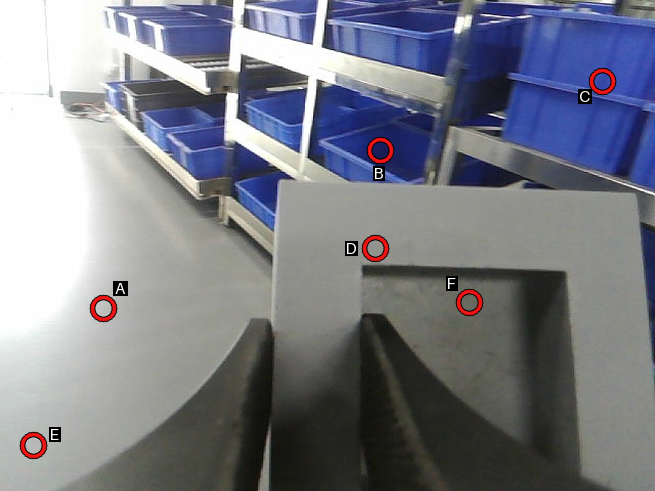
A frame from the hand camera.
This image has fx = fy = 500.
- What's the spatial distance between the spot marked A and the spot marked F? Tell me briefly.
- Close to 1938 millimetres.
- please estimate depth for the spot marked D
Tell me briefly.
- Roughly 123 millimetres.
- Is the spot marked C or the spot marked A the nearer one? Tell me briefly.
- Closer: the spot marked C
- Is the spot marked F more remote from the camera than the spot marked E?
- No
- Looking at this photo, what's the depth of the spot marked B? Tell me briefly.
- Estimated at 1993 millimetres.
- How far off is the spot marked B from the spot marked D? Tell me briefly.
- Somewhere around 1908 millimetres.
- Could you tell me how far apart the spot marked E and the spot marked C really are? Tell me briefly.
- Roughly 1587 millimetres in a straight line.
